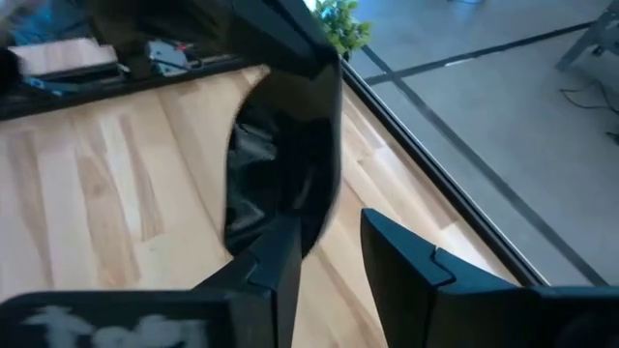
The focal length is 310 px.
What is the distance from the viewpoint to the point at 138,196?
43.9 centimetres

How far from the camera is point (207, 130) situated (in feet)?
1.726

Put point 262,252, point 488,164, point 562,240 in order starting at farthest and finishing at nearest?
point 488,164 > point 562,240 > point 262,252

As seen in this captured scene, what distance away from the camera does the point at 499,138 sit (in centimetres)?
192.1

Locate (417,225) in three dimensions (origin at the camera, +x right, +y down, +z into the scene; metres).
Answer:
(0.164, 0.081, 0.477)

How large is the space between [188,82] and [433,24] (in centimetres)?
264.1

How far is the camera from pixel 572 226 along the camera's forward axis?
1615mm

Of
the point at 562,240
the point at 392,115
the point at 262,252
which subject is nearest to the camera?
the point at 262,252

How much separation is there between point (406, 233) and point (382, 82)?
212.1 cm

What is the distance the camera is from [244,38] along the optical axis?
0.362 feet

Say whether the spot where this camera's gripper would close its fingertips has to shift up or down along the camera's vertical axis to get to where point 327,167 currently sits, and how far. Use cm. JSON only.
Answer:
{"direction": "up", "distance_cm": 2.0}

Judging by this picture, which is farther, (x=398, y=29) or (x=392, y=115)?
(x=398, y=29)

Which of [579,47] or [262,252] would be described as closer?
[262,252]

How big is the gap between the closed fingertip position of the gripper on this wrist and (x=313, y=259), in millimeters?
330

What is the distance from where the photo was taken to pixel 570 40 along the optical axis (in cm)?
280.7

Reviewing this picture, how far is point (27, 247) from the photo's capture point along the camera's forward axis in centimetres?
37.9

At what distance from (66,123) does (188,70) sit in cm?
21.4

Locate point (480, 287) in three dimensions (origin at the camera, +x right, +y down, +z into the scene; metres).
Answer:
(0.033, 0.022, 0.060)

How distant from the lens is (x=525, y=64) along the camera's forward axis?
2461 millimetres

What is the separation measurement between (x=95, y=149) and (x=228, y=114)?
0.692ft

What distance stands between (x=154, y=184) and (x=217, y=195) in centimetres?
9.2

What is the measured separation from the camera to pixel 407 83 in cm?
210.4

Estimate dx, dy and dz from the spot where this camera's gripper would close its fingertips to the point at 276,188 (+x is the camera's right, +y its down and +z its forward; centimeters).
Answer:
(-2.4, -1.2, 2.0)

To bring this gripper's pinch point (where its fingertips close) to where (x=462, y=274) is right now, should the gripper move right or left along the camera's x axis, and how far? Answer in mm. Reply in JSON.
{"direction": "right", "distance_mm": 21}

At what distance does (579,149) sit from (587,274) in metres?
0.902

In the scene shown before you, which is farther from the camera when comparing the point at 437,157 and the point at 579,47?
the point at 579,47

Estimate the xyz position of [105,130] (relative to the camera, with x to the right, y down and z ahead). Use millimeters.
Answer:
(-323, -67, 499)
